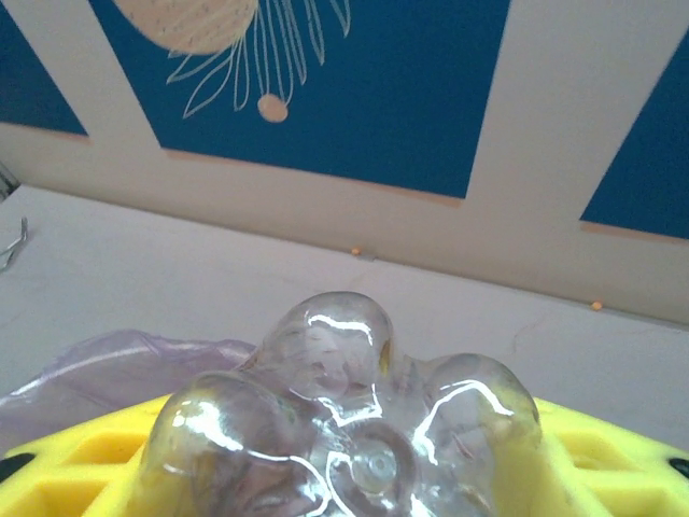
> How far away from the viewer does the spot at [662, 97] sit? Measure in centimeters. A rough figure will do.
I'd estimate 34 cm.
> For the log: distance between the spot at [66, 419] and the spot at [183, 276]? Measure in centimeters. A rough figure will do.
That's roughly 40 cm.
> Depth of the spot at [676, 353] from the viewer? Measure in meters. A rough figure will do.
Roughly 0.50 m from the viewpoint.
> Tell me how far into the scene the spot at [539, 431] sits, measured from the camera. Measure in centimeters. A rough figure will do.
Depth: 7 cm.
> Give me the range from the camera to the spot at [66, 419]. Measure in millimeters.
223 mm or so.
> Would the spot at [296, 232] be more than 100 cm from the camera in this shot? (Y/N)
N
